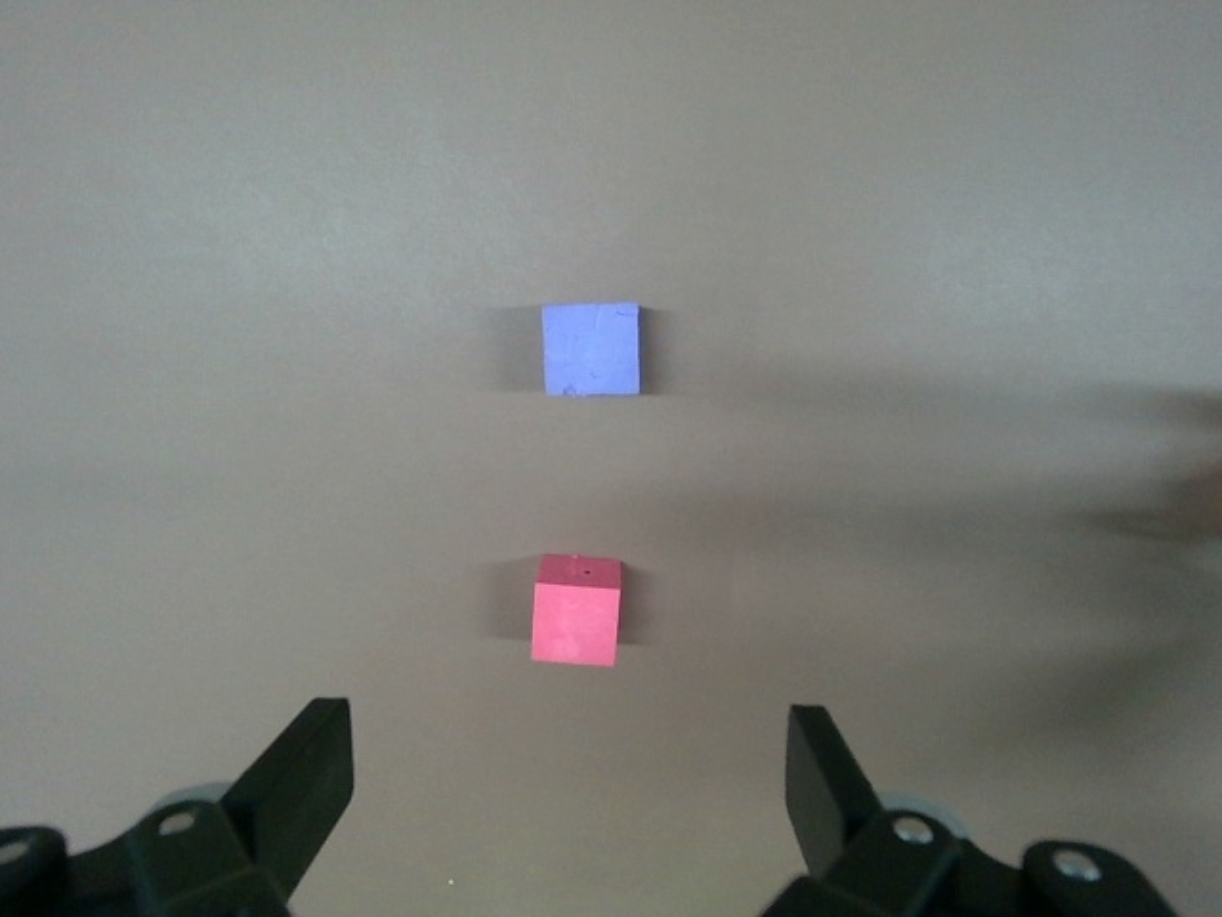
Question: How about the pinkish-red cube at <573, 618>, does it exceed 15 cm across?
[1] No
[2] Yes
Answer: [1]

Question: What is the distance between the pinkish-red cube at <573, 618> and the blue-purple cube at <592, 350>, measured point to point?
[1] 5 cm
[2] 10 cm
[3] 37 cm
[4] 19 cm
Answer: [4]

